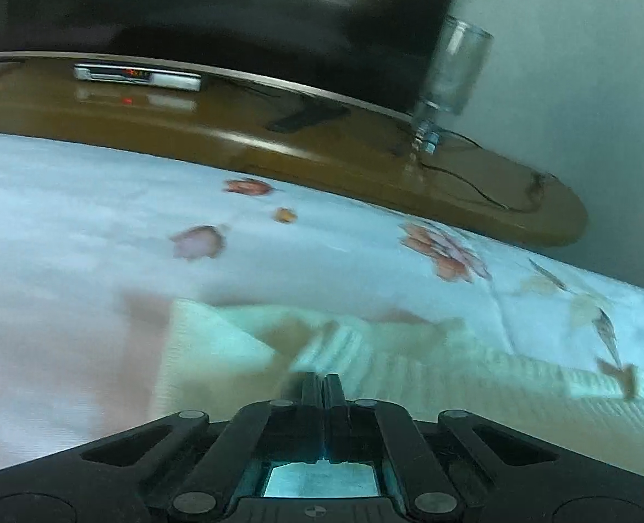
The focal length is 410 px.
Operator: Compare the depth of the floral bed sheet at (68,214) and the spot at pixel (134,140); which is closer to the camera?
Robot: the floral bed sheet at (68,214)
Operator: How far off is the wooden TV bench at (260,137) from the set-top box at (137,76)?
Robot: 31.7 cm
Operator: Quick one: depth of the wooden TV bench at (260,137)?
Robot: 61.3 cm
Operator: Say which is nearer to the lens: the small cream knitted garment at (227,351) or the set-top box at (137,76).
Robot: the small cream knitted garment
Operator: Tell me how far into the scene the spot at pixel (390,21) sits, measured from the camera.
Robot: 58.8 cm
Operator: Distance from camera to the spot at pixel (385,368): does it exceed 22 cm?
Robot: no
